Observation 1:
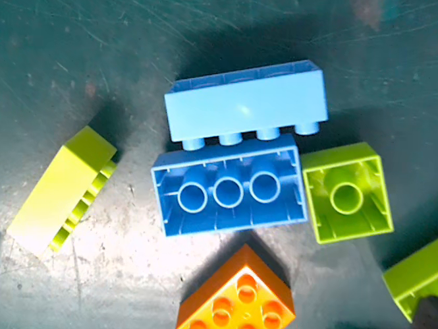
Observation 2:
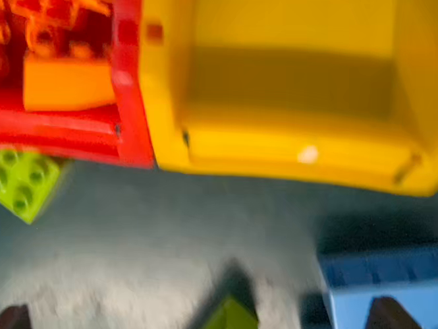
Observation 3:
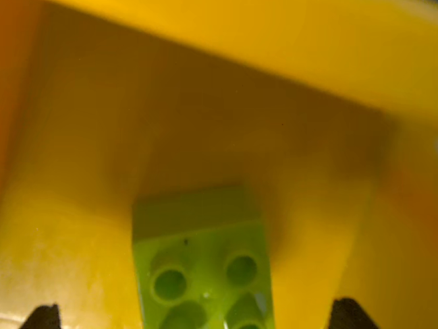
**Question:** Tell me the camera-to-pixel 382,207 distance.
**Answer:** approx. 13 centimetres

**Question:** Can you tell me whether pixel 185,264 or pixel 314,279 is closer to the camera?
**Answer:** pixel 185,264

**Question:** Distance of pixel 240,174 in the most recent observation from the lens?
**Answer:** approx. 12 centimetres

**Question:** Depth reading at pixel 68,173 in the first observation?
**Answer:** approx. 19 centimetres

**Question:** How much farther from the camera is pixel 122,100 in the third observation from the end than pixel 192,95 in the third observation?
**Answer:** 10 centimetres

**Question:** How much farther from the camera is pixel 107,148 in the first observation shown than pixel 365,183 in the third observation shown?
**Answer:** 8 centimetres

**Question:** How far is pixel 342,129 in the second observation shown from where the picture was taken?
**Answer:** approx. 19 centimetres

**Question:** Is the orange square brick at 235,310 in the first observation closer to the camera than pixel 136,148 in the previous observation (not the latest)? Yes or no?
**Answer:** no

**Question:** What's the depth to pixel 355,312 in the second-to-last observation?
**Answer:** approx. 22 centimetres

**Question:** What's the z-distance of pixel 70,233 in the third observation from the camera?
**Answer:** approx. 12 centimetres

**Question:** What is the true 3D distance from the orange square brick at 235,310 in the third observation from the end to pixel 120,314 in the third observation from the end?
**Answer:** approx. 6 centimetres

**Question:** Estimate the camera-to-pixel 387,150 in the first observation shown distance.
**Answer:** approx. 21 centimetres

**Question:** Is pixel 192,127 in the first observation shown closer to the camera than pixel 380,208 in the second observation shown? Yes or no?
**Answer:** yes

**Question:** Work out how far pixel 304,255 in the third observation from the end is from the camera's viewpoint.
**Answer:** approx. 23 centimetres

